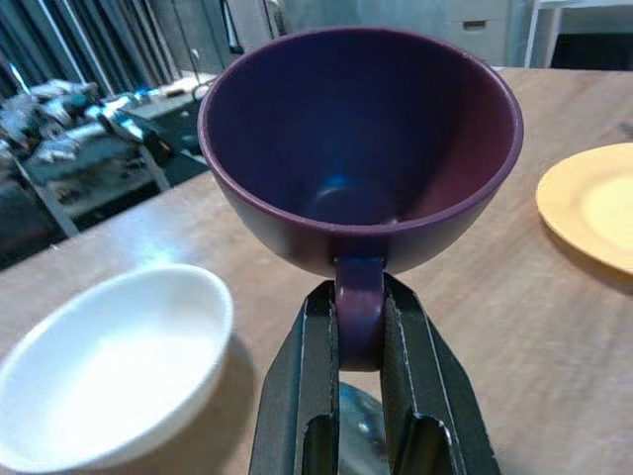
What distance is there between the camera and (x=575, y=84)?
52.8cm

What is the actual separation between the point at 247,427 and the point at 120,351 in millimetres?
116

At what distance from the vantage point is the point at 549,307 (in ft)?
0.802

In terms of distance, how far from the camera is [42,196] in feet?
4.771

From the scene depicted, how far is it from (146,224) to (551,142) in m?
0.446

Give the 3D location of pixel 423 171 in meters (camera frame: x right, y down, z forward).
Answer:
(0.037, -0.024, 0.147)

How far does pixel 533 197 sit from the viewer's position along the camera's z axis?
0.340 metres

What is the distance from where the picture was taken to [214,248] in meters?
0.374

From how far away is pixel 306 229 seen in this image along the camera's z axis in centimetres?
8.7

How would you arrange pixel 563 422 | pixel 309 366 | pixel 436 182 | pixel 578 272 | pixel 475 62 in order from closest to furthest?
pixel 309 366 < pixel 475 62 < pixel 436 182 < pixel 563 422 < pixel 578 272

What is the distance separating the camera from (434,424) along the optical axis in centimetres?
6.4

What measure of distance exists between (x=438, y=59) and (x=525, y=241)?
0.217 m

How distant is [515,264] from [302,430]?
0.259m

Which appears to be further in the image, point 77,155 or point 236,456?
point 77,155

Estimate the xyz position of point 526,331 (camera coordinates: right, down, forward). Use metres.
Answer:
(0.121, 0.055, 0.234)

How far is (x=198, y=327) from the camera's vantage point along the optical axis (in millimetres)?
260

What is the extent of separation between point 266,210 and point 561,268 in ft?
0.823

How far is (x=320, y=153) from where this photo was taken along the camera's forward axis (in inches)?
6.27

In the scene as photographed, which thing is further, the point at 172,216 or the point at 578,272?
the point at 172,216

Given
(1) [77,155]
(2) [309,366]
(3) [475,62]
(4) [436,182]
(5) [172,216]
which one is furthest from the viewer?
(1) [77,155]

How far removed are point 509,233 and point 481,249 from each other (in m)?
0.030

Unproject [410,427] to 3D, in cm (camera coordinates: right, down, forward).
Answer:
(1.5, 3.1, 6.5)
